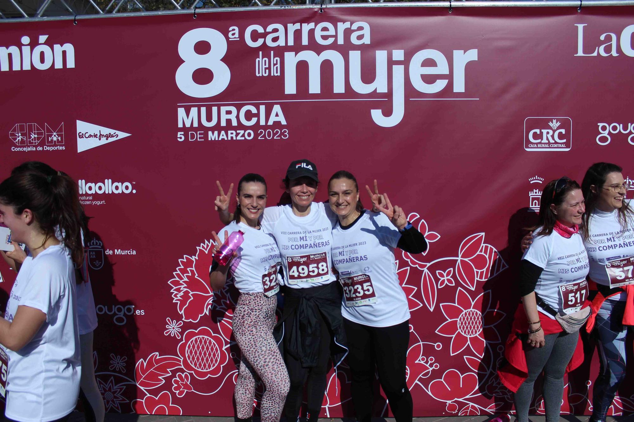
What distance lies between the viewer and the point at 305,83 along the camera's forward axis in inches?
127

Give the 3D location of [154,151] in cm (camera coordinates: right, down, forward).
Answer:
(-132, -49, 334)

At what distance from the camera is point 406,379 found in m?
3.35

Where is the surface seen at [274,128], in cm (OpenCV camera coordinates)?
(-33, -66, 327)

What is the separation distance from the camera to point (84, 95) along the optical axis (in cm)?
338

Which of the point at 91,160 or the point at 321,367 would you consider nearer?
the point at 321,367

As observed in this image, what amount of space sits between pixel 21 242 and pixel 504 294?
3184mm

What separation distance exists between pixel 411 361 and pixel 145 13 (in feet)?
11.5

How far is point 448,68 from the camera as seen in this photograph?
3.17 meters

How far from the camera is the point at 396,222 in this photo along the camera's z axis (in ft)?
8.24

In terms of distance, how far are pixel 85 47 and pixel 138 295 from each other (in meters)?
2.07

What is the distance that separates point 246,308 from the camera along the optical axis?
2.76 meters

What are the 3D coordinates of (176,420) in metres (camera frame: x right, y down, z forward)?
(-1.16, 1.74, 3.41)

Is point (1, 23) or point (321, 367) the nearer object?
point (321, 367)

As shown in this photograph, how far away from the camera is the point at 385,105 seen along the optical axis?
10.5 ft

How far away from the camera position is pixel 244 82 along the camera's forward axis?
10.7 ft

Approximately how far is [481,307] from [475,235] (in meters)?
0.58

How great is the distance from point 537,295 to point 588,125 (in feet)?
4.70

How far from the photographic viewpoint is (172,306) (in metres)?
3.40

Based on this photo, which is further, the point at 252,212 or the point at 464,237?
the point at 464,237

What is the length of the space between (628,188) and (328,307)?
2.50 meters
